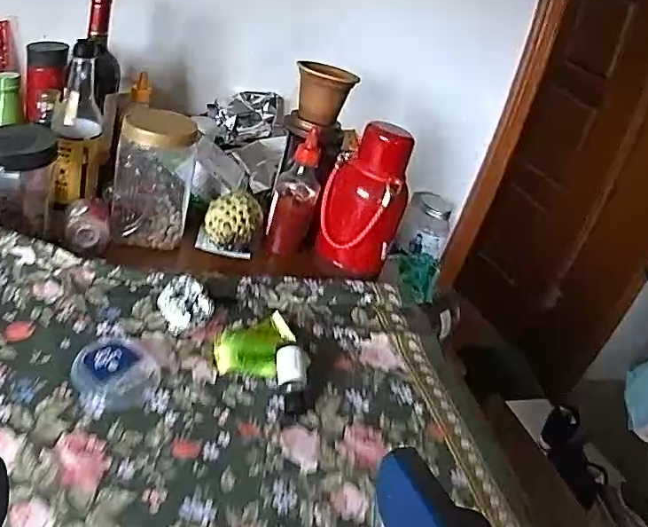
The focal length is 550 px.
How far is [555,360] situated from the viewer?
1.915 meters

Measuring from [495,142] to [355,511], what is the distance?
88.5 cm

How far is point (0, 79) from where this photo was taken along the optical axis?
614mm

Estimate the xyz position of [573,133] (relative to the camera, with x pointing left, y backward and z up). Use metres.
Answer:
(-0.899, -1.745, 0.458)

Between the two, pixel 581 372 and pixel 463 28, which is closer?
pixel 463 28

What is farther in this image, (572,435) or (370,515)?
(572,435)

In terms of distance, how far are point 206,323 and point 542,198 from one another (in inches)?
65.23

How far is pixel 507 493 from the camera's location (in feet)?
1.621

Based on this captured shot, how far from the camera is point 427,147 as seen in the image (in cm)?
108.2

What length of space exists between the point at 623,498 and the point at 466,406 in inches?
56.80

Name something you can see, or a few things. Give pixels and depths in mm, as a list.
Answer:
- round blue-lidded container (115, 372): 456 mm
- red thermos (363, 201): 665 mm
- crumpled black-and-white wad (186, 305): 533 mm
- green tube (254, 350): 526 mm

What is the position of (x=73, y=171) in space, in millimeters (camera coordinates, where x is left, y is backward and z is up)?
(305, -619, 120)

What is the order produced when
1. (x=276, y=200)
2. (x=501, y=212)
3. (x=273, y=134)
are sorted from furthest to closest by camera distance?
(x=501, y=212) → (x=273, y=134) → (x=276, y=200)

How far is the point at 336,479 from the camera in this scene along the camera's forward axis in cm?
45.0

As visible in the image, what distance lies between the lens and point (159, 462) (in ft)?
1.335

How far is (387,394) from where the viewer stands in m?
0.562

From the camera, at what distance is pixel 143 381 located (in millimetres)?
472

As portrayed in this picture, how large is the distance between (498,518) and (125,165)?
54.8 cm
